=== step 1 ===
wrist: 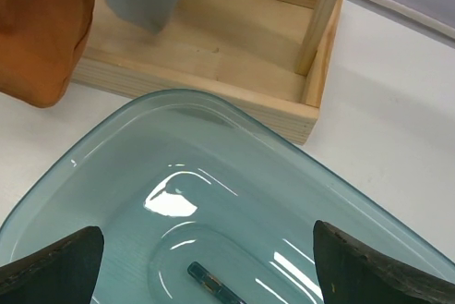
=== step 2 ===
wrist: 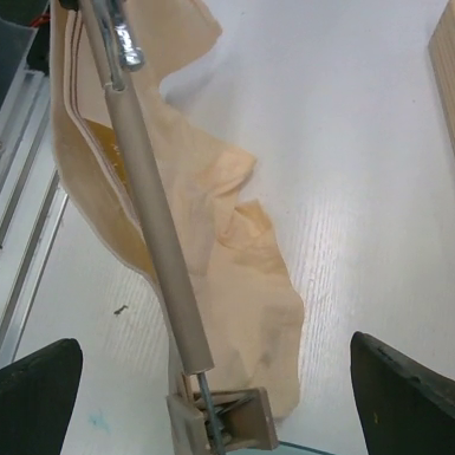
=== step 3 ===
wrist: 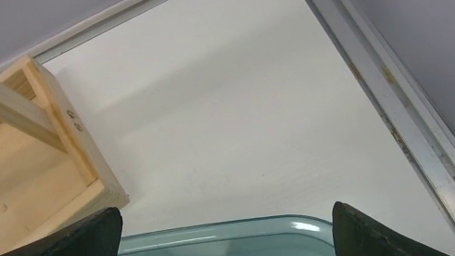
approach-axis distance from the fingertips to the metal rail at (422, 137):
0.186 meters
